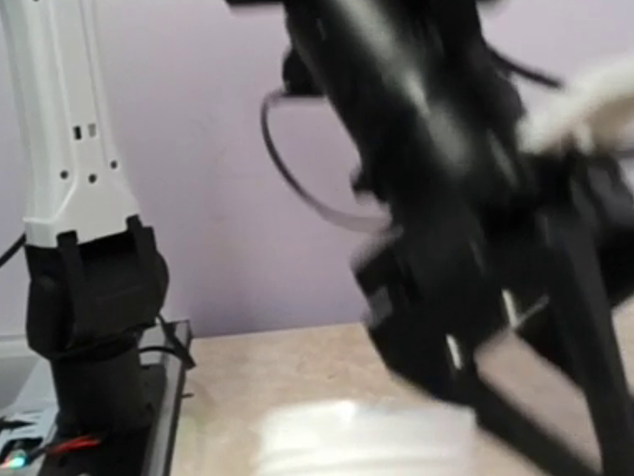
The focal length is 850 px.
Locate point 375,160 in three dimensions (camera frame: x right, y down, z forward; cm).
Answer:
(1.9, -2.5, 27.4)

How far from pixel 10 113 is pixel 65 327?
0.300m

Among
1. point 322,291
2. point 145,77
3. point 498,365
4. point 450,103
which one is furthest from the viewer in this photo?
point 322,291

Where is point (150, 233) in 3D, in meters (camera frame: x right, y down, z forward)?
(-0.107, -0.003, 0.540)

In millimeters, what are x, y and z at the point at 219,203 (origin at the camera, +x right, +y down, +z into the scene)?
(-91, -33, 789)

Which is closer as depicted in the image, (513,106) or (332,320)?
(513,106)

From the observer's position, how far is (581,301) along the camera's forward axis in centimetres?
20.8

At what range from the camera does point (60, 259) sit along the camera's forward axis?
500 millimetres

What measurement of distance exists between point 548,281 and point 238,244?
0.605m

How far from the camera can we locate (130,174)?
774mm

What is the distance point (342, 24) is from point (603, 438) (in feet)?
0.513

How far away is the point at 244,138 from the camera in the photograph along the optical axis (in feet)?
2.543

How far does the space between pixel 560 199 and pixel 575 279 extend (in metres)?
0.046

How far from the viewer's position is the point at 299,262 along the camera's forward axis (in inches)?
31.92

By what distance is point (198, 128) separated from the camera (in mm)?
769

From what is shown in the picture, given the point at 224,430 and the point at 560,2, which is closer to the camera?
the point at 224,430

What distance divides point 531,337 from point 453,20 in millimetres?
120

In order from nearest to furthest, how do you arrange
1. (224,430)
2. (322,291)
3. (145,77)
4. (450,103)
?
(450,103) < (224,430) < (145,77) < (322,291)

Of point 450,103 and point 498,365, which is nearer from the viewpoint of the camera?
point 450,103

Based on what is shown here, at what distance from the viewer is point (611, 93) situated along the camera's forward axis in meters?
0.237

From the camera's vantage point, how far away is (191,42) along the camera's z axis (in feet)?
2.453

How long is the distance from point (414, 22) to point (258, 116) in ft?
1.662

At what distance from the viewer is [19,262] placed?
77.1 centimetres
